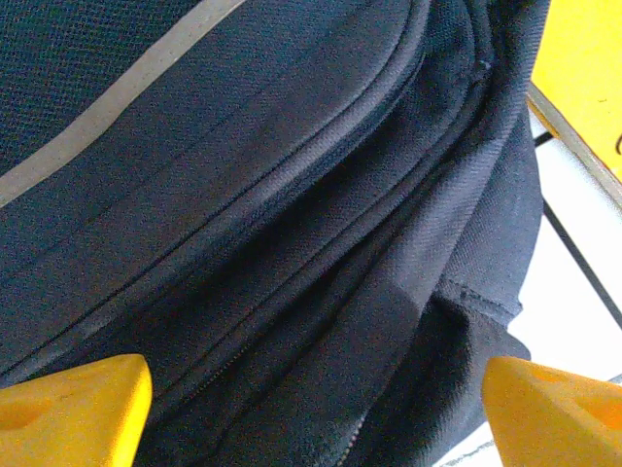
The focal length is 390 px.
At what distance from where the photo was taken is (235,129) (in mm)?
104

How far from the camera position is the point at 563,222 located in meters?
0.162

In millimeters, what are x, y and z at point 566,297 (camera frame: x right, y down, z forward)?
(108, 26, 160)

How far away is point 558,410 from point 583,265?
0.117m

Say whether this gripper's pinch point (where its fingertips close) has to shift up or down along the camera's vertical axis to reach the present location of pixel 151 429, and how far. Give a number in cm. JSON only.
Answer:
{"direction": "down", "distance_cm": 2.0}

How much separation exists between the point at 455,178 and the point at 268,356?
0.067m

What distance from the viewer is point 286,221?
107mm

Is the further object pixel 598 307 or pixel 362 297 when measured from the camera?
pixel 598 307

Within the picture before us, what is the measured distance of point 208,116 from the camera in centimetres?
10.7

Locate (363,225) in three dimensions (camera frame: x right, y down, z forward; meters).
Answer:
(0.014, -0.003, 0.100)

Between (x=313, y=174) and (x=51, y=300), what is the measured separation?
3.22 inches

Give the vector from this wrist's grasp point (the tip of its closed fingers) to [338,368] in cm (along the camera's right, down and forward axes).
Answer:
(0.6, -0.1, 0.2)

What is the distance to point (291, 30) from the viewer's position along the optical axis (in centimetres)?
10.4

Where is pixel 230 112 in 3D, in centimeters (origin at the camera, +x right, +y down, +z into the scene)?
(-2.2, -3.4, 10.5)

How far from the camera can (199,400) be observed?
0.109 m

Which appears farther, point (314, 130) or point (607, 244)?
point (607, 244)

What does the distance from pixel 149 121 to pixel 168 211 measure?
2.8 centimetres

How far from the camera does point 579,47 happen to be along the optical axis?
0.149 metres

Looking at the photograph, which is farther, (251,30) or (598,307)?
(598,307)

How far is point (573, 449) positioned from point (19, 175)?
0.153 meters

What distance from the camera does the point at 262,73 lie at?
0.345 feet

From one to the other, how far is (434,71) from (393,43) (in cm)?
1.9

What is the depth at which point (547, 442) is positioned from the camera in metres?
0.071

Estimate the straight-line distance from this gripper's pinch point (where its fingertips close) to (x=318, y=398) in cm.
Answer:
0.7

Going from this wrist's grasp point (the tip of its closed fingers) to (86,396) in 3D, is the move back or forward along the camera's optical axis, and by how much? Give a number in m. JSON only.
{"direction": "back", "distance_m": 0.024}
